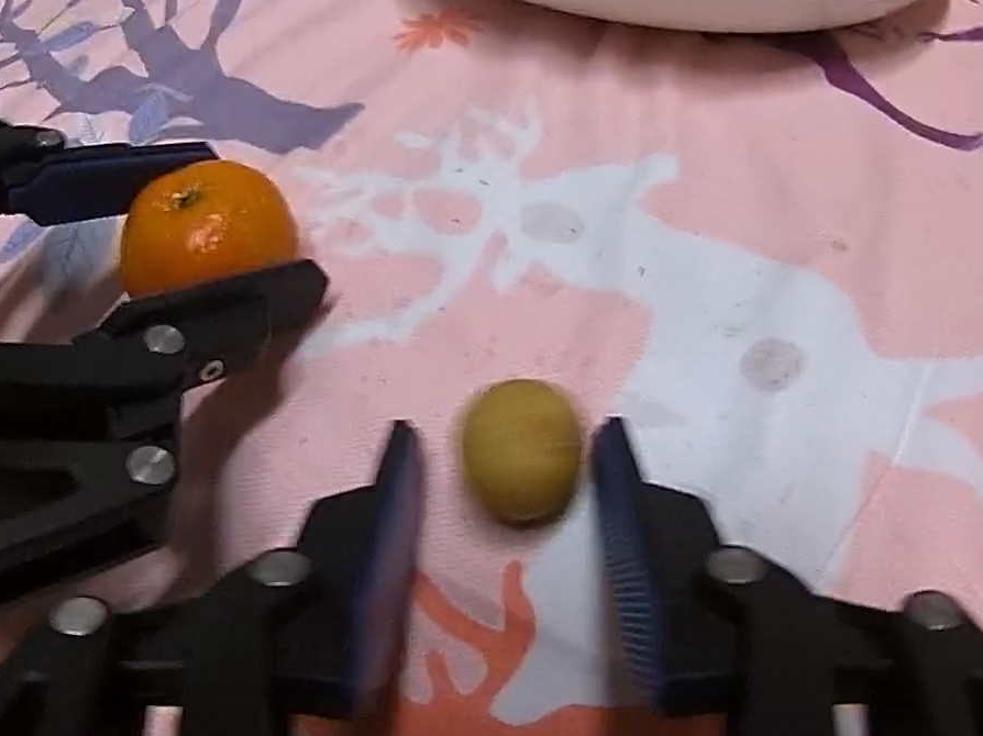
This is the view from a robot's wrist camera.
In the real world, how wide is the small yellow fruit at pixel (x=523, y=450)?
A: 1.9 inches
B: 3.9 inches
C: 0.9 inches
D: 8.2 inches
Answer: C: 0.9 inches
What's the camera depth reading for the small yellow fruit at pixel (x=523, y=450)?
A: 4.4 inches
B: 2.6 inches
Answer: A: 4.4 inches
